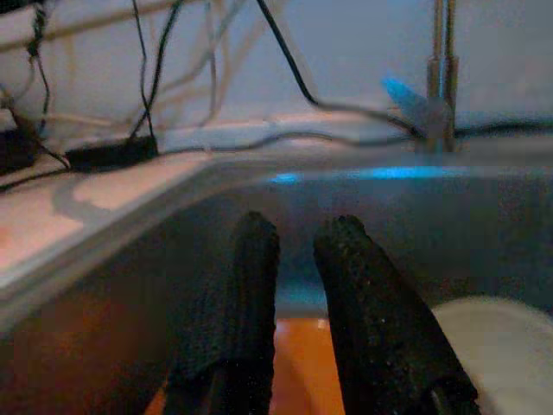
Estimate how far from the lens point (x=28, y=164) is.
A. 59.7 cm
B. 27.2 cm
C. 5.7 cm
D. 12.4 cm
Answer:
A
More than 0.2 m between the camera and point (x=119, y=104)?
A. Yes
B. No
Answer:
A
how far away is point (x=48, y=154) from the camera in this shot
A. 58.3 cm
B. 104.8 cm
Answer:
A
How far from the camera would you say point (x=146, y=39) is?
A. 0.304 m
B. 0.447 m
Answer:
B
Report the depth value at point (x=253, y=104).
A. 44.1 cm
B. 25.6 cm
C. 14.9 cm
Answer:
A
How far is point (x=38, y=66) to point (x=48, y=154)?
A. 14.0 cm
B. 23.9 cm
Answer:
A
